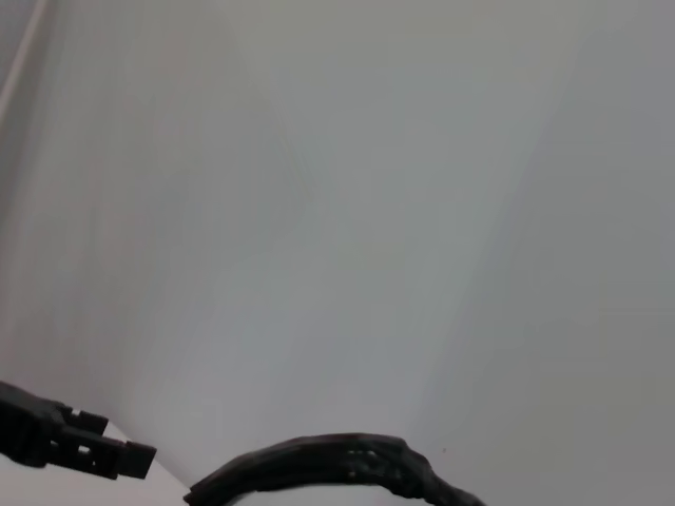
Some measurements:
**Question:** Tell me the distance between the camera and the point at (234, 323).
**Answer:** 63.6 cm

**Question:** What's the straight distance from the point at (234, 323) over to the point at (432, 241)?
**Answer:** 22.8 cm

**Question:** In this image, which is closer: the point at (373, 244) or the point at (12, 142)?
**Answer:** the point at (373, 244)

**Question:** Along the viewing direction, how far away is the point at (347, 91)?
**Answer:** 61.4 cm

**Question:** Camera-to-point at (315, 23) range?
**Answer:** 65.5 cm

**Question:** For this image, determine the depth of the point at (432, 241).
**Answer:** 52.4 cm

